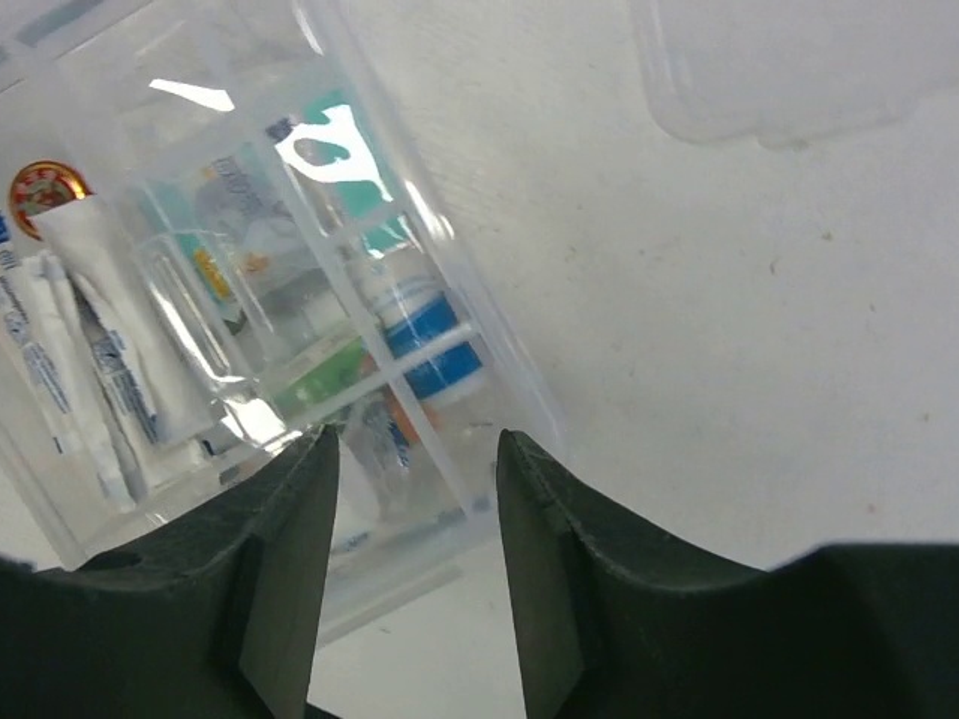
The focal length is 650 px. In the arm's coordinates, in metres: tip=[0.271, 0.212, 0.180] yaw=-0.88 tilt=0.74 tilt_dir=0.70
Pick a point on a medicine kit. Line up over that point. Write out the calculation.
Medicine kit: at (65, 208)
Going straight down, the gripper lands at: (423, 350)
Error right in the image ≈ -0.108 m
Error up in the image ≈ 0.057 m
Image right, in the arm's axes = (cos(yaw), sin(yaw)) = (cos(-0.88), sin(-0.88)) = (0.637, -0.771)
Image up, in the arm's axes = (-sin(yaw), cos(yaw)) = (0.771, 0.637)
Move = error right × image right + error up × image up = -0.108 × (0.637, -0.771) + 0.057 × (0.771, 0.637) = (-0.025, 0.120) m
New position = tip + move = (0.271, 0.212) + (-0.025, 0.120) = (0.246, 0.332) m
Distance to move = √((-0.025)² + 0.120²) = 0.123 m
Lined up before moving (within 0.02 m)? 0.123 ≥ 0.02, so no
